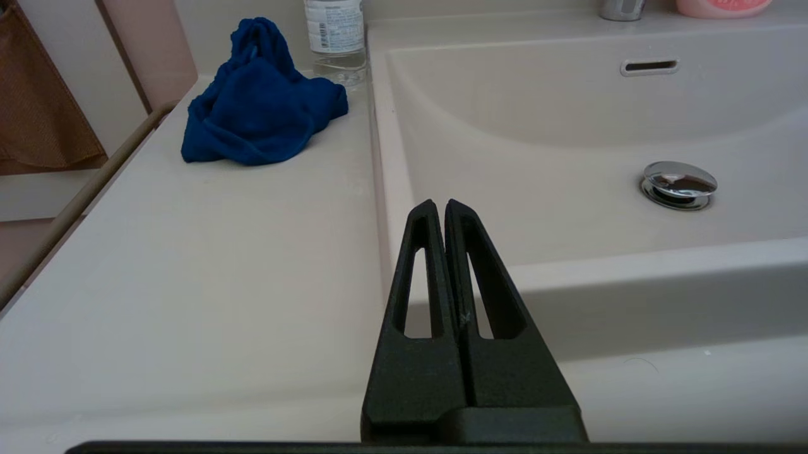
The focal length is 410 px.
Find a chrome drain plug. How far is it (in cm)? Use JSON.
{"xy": [677, 185], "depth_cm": 41.2}
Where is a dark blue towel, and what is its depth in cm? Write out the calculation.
Position in the image: (259, 112)
Edge pixels: (215, 79), (297, 153)
Size in pixels = √((297 − 215)² + (153 − 79)²) = 110 px
Real size ≈ 9.2 cm
Depth = focal length × real size / size in pixels = 410 × 9.2 / 110 = 34.3 cm
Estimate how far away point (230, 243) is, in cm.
27.6
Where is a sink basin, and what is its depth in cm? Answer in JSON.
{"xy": [522, 133], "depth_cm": 46.8}
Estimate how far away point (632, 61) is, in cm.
44.9
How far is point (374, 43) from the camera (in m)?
0.446
